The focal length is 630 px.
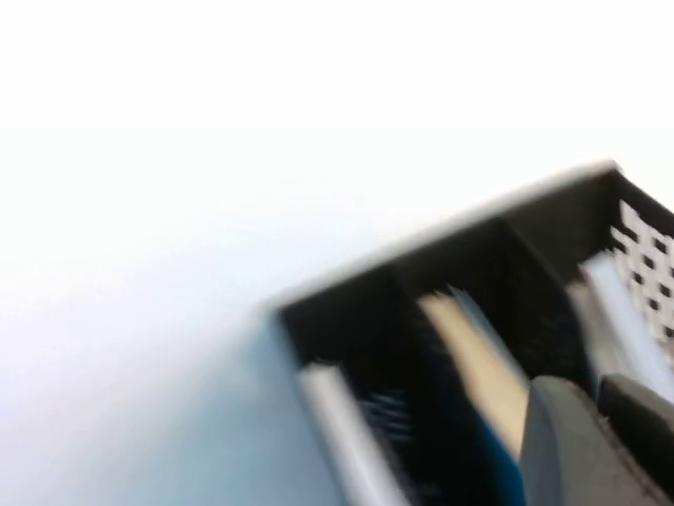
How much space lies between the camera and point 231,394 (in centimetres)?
50.1

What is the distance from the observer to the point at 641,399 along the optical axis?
0.324ft

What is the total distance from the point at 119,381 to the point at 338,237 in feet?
0.66

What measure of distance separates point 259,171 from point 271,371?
0.16 metres

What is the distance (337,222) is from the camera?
1.707ft

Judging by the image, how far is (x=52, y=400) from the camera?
0.47 meters

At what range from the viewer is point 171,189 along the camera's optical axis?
507mm

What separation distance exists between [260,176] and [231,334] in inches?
5.10

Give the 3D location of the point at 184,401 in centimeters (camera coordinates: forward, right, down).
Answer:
(49.3, -11.4, 10.8)

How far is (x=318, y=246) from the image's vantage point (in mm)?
517

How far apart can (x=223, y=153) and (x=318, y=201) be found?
0.09m

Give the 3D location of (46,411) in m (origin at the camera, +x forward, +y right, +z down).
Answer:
(0.474, -0.211, 0.111)

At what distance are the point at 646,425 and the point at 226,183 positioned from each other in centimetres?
44.9

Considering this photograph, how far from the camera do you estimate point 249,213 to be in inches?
20.16

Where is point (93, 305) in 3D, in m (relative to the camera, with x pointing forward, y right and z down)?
(0.488, -0.183, 0.033)

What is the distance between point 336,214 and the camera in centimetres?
52.1

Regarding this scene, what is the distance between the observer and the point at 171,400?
491mm

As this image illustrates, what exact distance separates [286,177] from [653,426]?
0.45 m
